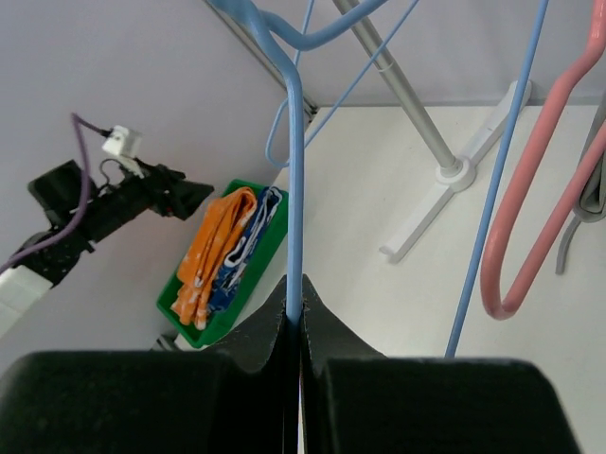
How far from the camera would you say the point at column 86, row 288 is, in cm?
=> Approx. 80.4 cm.
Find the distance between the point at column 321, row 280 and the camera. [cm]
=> Approx. 69.1 cm.
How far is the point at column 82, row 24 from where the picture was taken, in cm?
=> Approx. 69.1 cm.
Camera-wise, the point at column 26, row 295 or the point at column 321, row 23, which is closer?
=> The point at column 26, row 295.
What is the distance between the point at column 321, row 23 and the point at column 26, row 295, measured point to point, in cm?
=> Approx. 67.1 cm.
